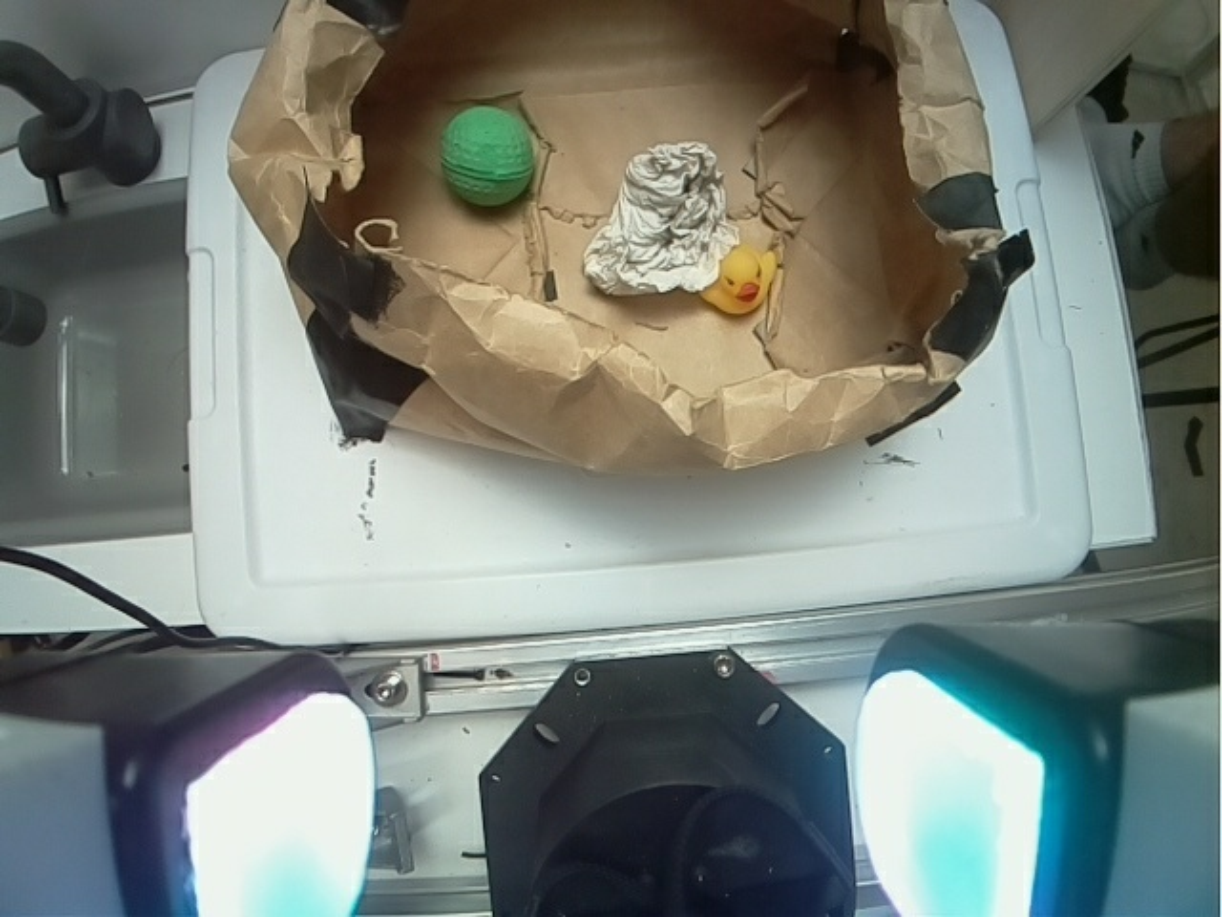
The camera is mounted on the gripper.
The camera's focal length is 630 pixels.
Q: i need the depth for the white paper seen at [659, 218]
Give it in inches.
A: 10.6
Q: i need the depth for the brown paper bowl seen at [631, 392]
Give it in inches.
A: 6.6
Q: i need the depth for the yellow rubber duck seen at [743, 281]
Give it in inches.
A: 10.6
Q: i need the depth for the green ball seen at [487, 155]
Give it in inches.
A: 10.2
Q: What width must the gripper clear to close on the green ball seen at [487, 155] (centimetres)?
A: 3.9
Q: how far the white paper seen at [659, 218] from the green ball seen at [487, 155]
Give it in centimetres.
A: 7.7
